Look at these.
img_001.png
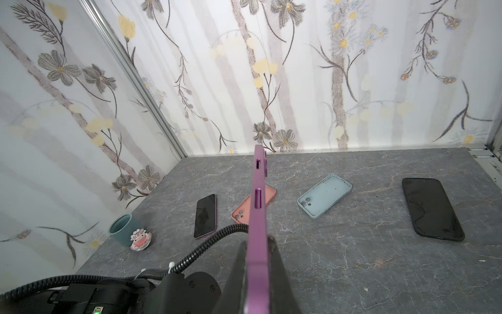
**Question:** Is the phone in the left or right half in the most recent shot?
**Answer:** right

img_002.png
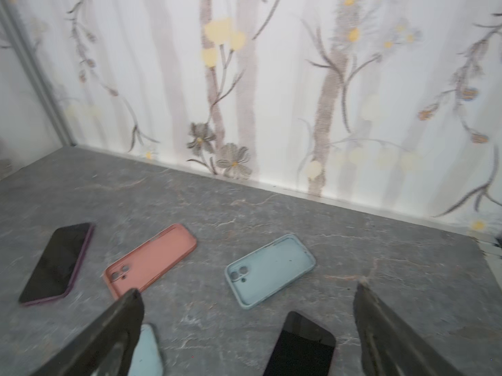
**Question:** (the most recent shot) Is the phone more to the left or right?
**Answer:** left

